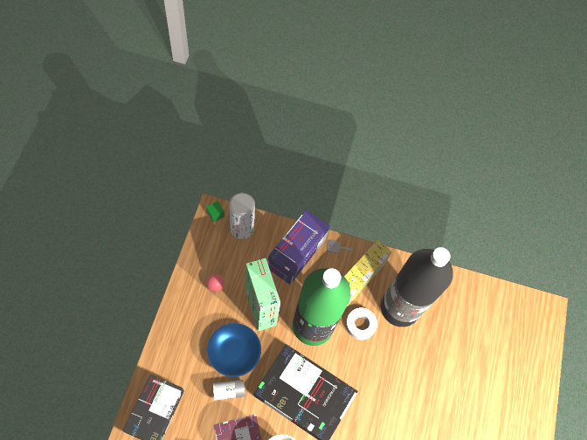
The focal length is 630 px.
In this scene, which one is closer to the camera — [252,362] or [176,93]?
[252,362]

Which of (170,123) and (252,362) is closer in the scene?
(252,362)

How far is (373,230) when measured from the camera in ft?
8.056

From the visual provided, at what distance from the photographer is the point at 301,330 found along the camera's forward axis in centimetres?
126.0

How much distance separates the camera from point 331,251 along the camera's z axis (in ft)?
4.640

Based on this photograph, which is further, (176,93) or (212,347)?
(176,93)

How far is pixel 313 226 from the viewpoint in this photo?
135.2cm

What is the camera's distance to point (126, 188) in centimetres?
245.2

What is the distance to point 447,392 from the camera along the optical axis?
130.7cm

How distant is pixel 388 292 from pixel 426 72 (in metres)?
1.731

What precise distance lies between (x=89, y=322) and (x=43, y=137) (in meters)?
0.800

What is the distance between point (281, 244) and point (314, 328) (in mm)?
211

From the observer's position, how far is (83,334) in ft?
7.242

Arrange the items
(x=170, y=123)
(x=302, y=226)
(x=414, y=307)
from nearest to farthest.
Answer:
(x=414, y=307), (x=302, y=226), (x=170, y=123)

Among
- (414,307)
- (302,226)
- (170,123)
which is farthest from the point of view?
(170,123)

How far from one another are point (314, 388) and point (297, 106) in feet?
5.350

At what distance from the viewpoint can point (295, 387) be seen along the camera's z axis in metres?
1.255

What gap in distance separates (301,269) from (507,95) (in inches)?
70.21

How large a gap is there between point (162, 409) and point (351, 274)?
0.457 metres

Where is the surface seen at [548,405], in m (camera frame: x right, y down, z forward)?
(0.525, 0.383, 1.311)

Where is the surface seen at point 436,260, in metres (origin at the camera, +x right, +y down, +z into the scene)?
(0.245, 0.070, 1.088)

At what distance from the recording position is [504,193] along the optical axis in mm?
2568

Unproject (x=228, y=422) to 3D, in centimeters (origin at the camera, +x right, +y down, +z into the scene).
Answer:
(-12.8, 39.9, 124.9)
